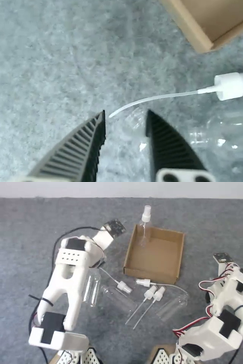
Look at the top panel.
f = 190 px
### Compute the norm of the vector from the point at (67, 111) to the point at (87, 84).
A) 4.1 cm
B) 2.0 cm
A

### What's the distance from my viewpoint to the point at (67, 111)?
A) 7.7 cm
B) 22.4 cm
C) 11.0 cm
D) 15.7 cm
B

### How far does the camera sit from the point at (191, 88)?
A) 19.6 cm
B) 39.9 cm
A

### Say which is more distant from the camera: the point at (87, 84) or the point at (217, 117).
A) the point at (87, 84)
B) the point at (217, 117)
A

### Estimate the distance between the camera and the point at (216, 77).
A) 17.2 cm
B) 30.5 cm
A

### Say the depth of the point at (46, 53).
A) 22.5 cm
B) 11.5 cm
A

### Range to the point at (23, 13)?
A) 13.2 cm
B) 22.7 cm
B

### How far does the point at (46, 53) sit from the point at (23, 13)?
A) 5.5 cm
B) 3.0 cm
A

